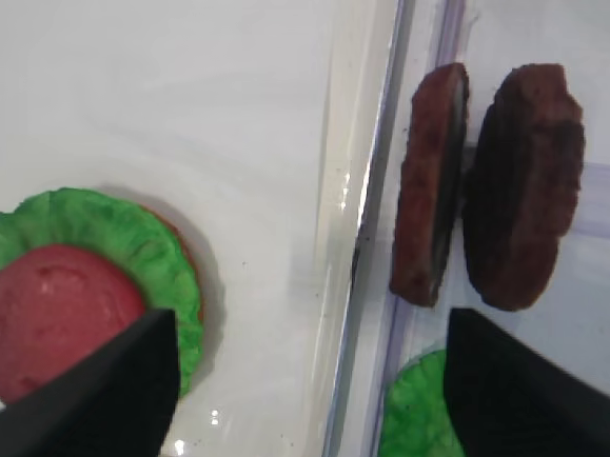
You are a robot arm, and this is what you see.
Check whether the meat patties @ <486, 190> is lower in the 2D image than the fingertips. No.
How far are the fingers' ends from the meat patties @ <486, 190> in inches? Around 4.6 inches.
